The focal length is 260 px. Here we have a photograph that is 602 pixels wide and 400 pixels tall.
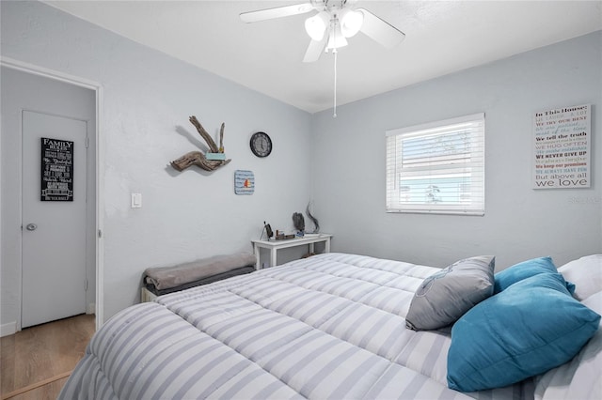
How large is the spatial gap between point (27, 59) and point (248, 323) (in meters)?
2.25

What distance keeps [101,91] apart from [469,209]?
134 inches

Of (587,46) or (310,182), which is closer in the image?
(587,46)

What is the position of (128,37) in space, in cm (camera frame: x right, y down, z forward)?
(-142, -134, 216)

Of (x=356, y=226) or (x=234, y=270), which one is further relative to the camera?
(x=356, y=226)

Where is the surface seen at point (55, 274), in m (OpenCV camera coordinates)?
(-2.54, 0.77, 2.72)

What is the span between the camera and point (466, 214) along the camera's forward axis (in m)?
2.59

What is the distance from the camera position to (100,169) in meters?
2.04

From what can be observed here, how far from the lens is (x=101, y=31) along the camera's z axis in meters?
2.04

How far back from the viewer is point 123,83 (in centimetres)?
216

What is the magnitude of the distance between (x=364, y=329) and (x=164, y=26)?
2.48 m

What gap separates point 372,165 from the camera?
129 inches

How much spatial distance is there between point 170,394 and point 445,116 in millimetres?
3066

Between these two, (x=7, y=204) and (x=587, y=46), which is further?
(x=7, y=204)

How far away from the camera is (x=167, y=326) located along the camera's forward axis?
1088 millimetres

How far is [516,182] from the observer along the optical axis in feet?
7.70

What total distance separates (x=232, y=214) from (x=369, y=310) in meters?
2.05

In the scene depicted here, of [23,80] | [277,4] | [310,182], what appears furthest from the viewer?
[310,182]

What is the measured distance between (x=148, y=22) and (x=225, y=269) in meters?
2.11

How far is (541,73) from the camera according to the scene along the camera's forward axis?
2232 millimetres

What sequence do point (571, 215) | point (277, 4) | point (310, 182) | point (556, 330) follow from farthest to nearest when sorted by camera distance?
point (310, 182) > point (571, 215) > point (277, 4) > point (556, 330)

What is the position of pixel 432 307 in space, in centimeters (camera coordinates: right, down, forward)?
(54, 44, 107)

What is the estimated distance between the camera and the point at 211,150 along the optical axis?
266 centimetres
